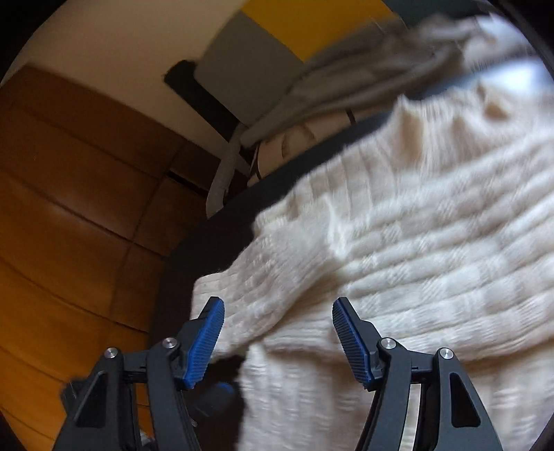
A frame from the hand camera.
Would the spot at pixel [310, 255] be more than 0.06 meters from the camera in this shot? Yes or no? yes
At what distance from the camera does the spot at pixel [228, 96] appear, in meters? 0.697 meters
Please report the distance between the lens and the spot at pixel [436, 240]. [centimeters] 10.0 centimeters
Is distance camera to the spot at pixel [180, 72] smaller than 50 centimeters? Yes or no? no
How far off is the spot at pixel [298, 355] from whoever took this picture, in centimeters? 13.7 centimeters
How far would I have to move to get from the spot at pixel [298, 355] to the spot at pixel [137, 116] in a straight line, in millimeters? 1462 millimeters
